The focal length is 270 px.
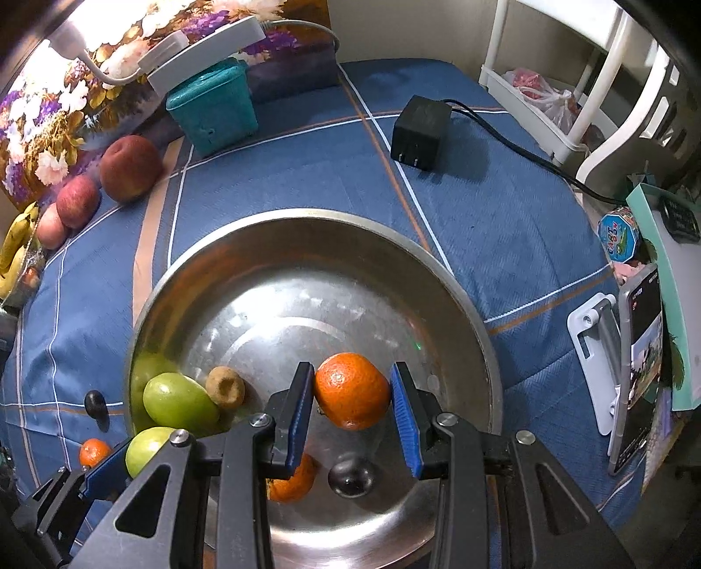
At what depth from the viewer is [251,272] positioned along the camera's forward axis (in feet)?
0.570

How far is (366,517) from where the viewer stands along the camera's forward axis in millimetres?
128

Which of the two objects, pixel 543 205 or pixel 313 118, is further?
pixel 313 118

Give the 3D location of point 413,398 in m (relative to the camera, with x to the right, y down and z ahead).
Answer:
(0.023, 0.035, 0.092)

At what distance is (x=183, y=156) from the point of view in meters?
0.235

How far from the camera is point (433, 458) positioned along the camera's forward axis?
0.065 metres

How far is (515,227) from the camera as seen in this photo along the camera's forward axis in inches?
7.16

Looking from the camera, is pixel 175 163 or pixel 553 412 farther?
pixel 175 163

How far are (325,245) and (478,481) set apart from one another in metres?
0.146

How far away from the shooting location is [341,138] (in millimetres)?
219

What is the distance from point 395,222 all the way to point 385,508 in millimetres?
195

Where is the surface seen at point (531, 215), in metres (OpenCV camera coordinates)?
(0.158, -0.075, 0.185)

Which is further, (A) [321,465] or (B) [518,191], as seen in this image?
(B) [518,191]

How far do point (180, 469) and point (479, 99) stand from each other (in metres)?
0.420

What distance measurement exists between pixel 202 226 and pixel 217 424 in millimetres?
155

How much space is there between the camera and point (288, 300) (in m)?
0.174

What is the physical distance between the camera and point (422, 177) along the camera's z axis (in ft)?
0.655
